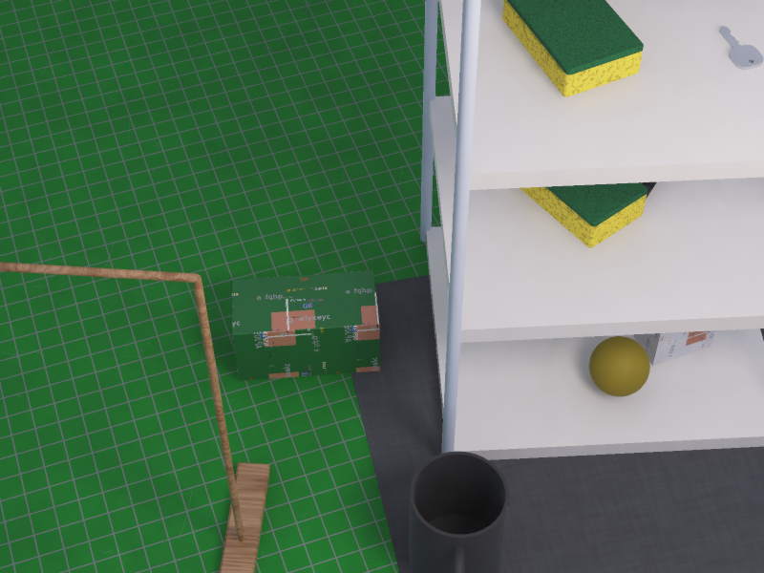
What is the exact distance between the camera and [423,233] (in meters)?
1.48

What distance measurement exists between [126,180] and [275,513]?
1.493 feet

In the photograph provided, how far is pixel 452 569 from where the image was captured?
1.20 meters

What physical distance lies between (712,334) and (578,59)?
16.47 inches

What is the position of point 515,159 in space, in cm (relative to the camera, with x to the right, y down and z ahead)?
(9.7, -9.2, 102.9)

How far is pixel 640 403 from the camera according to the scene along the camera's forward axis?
134.3cm

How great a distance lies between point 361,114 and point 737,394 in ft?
1.78

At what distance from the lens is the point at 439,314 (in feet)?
4.63

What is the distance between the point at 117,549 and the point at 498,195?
0.46 metres

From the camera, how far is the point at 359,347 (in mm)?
1356

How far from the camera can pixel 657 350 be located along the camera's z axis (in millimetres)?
1349

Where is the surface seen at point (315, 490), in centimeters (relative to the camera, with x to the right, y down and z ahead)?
(-6.1, 18.8, 130.8)

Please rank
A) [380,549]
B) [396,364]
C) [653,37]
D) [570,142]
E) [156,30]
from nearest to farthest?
[570,142] → [653,37] → [380,549] → [396,364] → [156,30]

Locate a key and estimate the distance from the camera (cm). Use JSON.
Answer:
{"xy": [741, 53], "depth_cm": 109.4}

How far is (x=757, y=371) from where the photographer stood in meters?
1.37

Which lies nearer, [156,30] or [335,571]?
[335,571]

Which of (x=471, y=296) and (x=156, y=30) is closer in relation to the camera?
(x=471, y=296)

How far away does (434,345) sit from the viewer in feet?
4.62
